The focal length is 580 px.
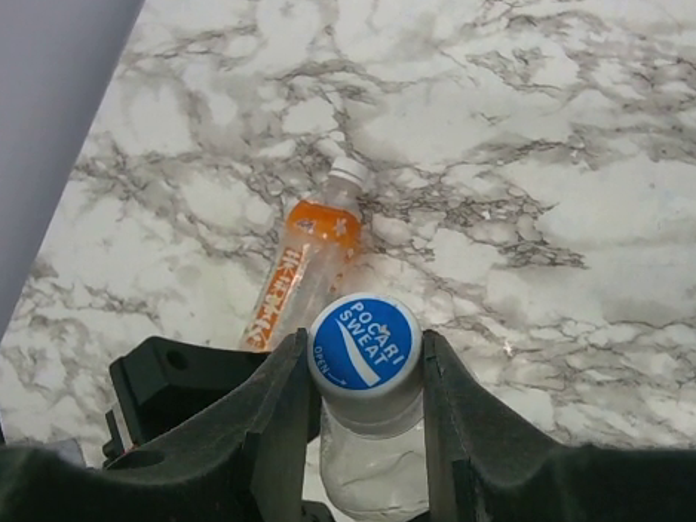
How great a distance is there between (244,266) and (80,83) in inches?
13.09

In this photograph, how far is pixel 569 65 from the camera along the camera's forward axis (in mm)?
487

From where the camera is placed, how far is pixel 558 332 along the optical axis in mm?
436

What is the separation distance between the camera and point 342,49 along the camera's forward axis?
578 millimetres

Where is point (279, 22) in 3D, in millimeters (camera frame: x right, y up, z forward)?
(-70, 247, 616)

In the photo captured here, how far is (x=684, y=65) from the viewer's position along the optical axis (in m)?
0.451

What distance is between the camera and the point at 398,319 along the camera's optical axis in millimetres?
138

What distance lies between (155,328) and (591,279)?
40.3cm

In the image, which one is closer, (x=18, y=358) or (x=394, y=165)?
(x=394, y=165)

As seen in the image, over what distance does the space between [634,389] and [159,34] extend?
60.9 cm

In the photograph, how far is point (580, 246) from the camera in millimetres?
446

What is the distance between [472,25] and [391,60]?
8.1cm

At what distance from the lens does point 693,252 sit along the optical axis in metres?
0.414

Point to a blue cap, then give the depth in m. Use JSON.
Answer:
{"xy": [365, 341], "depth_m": 0.137}

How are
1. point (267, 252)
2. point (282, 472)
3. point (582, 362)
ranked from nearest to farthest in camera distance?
point (282, 472) → point (582, 362) → point (267, 252)

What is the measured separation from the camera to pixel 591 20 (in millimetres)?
490

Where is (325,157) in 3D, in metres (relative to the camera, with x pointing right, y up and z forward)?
(-0.020, 0.097, 0.553)

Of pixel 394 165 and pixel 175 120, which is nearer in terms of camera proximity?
pixel 394 165
